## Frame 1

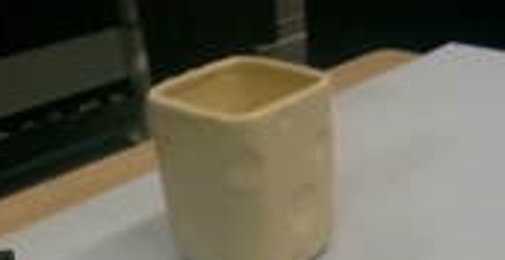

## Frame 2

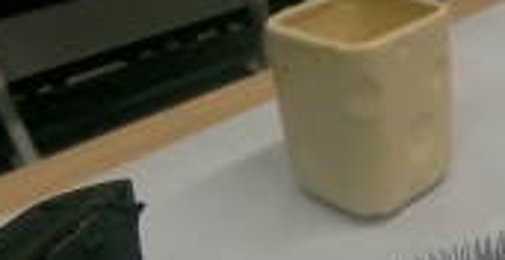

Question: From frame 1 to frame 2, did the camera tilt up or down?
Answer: down

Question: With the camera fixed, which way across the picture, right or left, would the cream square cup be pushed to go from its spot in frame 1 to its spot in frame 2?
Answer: right

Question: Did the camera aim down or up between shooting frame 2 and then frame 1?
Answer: up

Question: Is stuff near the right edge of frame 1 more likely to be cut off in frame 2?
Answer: yes

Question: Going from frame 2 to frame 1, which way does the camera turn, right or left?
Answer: right

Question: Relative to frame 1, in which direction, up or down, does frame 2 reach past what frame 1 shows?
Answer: down

